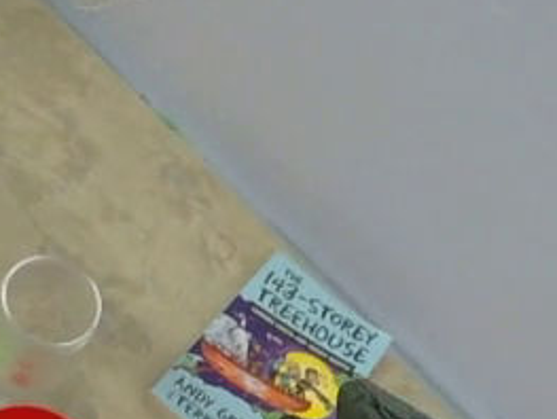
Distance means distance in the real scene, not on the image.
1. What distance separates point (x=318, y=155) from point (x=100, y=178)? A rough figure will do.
19 centimeters
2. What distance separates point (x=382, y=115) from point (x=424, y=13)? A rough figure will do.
9 centimeters
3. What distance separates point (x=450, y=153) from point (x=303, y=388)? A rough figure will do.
22 centimeters
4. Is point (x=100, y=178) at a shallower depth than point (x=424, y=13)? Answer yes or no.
No
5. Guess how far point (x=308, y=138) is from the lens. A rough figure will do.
75 centimeters
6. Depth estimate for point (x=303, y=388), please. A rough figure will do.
69 centimeters
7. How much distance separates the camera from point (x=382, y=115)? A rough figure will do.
70 centimeters
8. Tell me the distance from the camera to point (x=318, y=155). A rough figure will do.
75 centimeters
